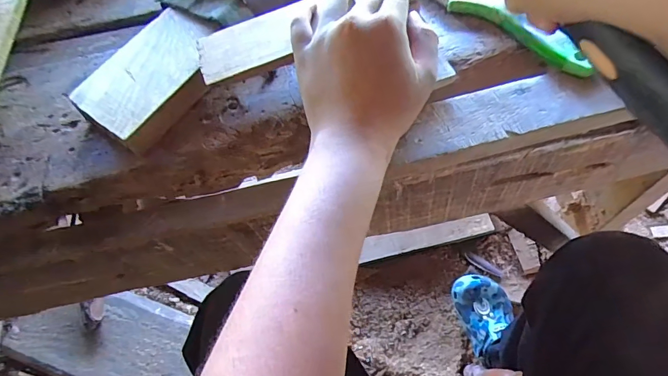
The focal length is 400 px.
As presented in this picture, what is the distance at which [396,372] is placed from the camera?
35.32 inches

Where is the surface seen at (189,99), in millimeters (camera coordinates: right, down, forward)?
(-125, -76, 350)

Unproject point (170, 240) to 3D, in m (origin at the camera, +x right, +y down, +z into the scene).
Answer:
(-0.141, 0.046, 0.346)

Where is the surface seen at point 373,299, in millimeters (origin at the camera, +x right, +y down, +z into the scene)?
(94, 266, 955)

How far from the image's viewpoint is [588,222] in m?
0.734

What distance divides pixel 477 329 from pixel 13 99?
85.1cm

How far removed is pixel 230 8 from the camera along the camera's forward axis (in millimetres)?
355

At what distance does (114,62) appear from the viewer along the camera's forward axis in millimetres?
354

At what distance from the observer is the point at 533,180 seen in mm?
394

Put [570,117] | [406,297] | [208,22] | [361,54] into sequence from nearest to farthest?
[361,54] < [570,117] < [208,22] < [406,297]

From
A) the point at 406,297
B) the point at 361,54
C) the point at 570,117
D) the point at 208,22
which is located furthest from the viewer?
the point at 406,297

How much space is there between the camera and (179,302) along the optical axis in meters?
1.003

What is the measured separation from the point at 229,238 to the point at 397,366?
0.694 m

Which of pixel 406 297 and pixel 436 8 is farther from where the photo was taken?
pixel 406 297

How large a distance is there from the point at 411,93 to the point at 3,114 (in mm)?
366

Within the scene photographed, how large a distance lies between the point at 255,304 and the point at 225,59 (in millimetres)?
205

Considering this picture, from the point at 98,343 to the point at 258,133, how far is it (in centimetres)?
83.2

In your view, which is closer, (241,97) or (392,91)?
(392,91)

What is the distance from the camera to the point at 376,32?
10.75 inches

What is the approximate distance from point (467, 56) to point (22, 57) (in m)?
0.425

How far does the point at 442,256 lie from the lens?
96.3 centimetres

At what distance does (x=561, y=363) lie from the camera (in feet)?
1.379

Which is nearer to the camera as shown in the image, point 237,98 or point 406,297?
point 237,98
